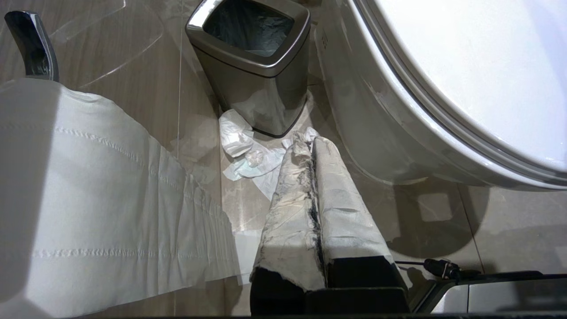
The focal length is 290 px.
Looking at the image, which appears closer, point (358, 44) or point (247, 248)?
point (358, 44)

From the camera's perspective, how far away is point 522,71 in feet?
1.373

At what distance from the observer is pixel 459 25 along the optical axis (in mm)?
432

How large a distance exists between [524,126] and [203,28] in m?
0.581

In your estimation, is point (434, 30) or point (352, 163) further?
point (352, 163)

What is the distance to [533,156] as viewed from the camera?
38.8 cm

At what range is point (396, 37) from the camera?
426mm

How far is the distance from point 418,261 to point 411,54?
476mm

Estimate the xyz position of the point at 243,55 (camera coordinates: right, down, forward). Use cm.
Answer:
(-8.1, -21.4, 56.3)

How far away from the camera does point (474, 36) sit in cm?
42.8

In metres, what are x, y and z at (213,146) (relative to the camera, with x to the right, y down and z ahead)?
(-0.186, -0.046, 0.753)

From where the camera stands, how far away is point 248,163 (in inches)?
32.17

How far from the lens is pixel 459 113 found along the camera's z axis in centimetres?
40.1

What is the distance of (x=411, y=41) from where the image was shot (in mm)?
422

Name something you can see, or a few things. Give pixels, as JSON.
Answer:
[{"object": "paper roll", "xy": [89, 199]}]

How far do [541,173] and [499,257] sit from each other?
352 millimetres

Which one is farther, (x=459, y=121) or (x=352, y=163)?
(x=352, y=163)

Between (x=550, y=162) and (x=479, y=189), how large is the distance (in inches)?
14.23
